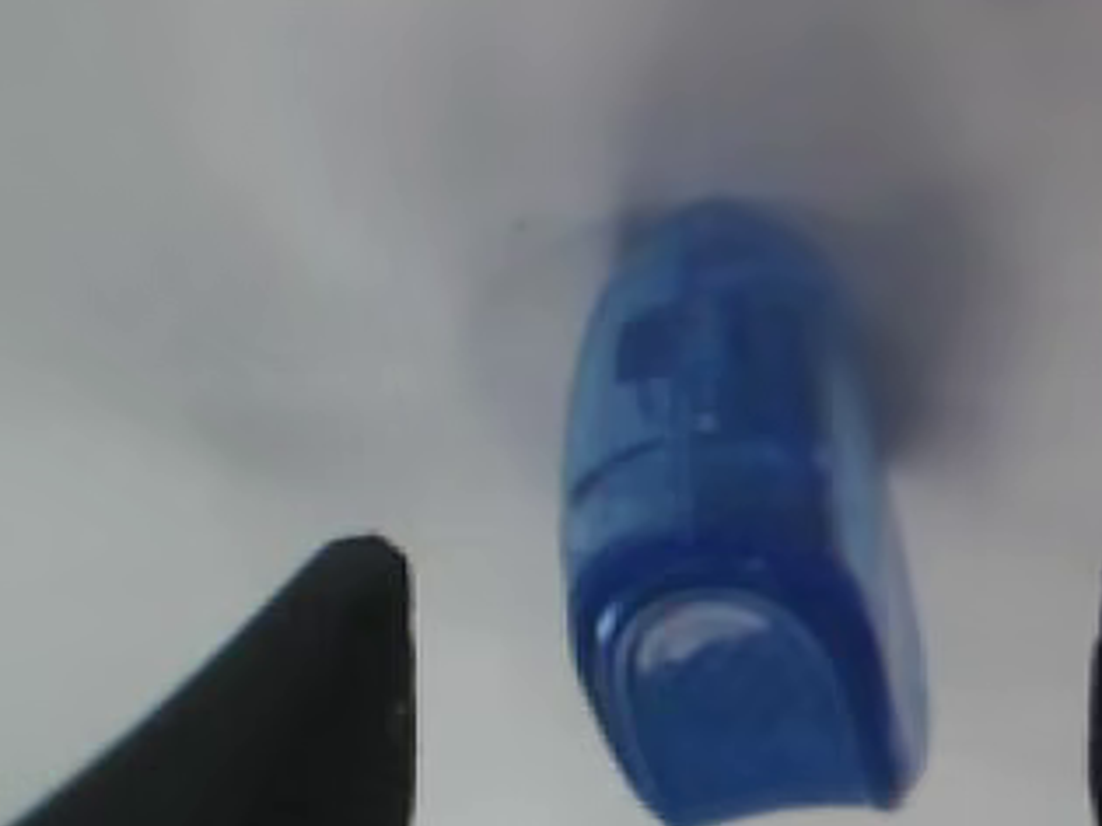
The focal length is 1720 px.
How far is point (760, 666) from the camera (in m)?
0.101
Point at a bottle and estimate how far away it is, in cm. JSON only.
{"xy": [739, 607], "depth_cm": 9.8}
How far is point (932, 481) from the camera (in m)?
0.139
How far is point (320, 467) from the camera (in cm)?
14.0
